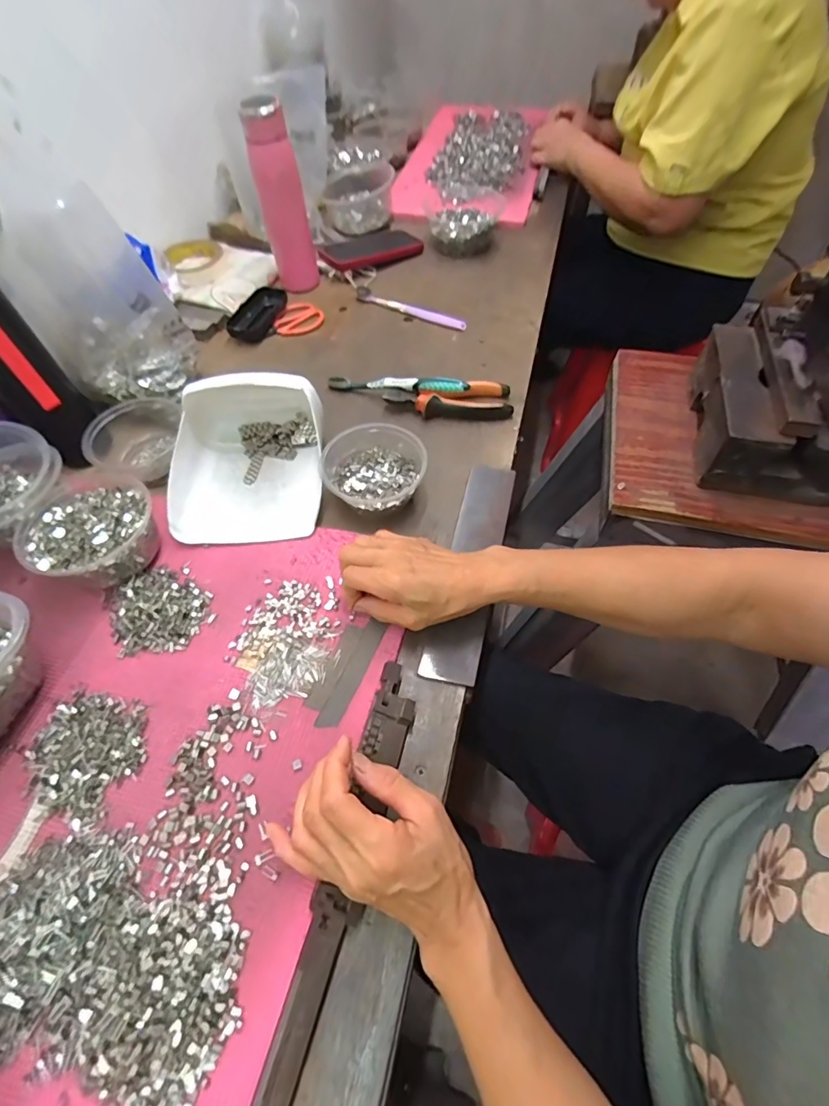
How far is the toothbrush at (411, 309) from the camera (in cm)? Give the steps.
Edges: (355, 292), (466, 329)
True size across the line of sight: about 17.2 cm
Size in pixels = sqrt((466 - 355)^2 + (329 - 292)^2) = 117 px
Focal length: about 490 px
Depth = focal length * true size / size in pixels = 490 * 17.2 / 117 = 72.0 cm
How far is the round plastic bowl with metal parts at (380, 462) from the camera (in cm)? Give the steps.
Edges: (321, 467), (426, 467)
True size across the line of sight: about 11.0 cm
Size in pixels = 426 - 321 = 105 px
Depth = focal length * true size / size in pixels = 490 * 11.0 / 105 = 51.3 cm
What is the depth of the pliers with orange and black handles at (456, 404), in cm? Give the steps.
Edges: (385, 401), (509, 401)
True size across the line of sight: about 15.3 cm
Size in pixels = 509 - 385 = 124 px
Depth = focal length * true size / size in pixels = 490 * 15.3 / 124 = 60.5 cm
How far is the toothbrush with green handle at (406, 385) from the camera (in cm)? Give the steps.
Edges: (328, 384), (468, 384)
True size across the line of sight: about 17.3 cm
Size in pixels = 468 - 328 = 140 px
Depth = focal length * true size / size in pixels = 490 * 17.3 / 140 = 60.5 cm
